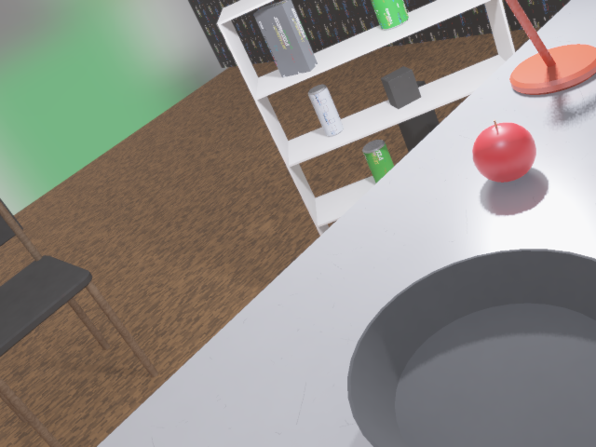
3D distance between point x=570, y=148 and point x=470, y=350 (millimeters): 329
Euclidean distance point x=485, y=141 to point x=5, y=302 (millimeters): 1868
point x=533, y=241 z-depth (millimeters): 645
